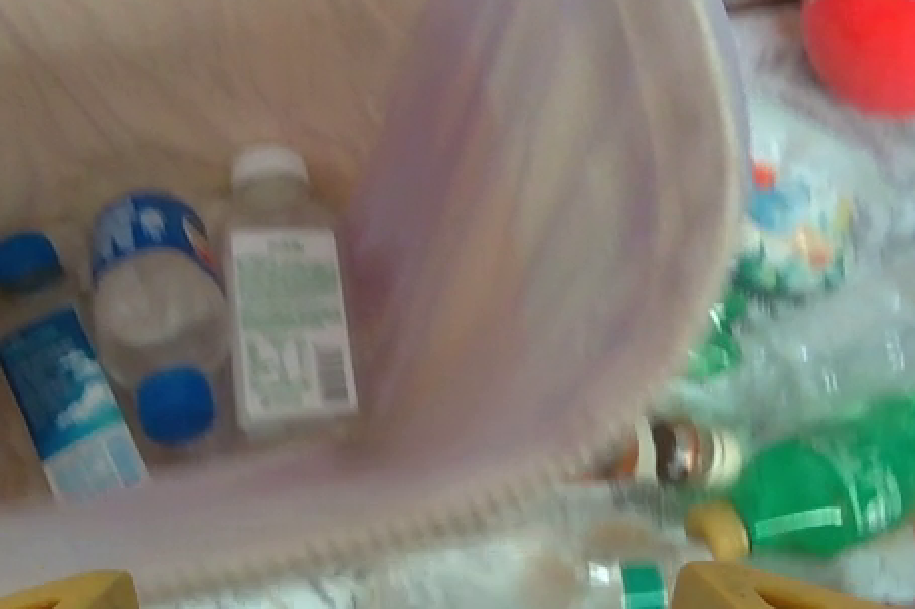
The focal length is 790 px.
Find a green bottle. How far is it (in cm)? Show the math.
Position in the image: (847, 481)
Edges: (816, 425), (862, 541)
Apparent size = sqrt((862 - 816)^2 + (541 - 425)^2) = 125 px
Physical size ≈ 5.8 cm
Distance = focal length * physical size / apparent size = 790 * 5.8 / 125 = 36.7 cm
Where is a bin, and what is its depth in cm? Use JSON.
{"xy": [21, 25], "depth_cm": 27.9}
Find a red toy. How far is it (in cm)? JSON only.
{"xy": [905, 19], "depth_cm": 43.9}
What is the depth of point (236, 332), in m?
0.366
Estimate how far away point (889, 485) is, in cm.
37.6
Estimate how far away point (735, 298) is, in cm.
43.9
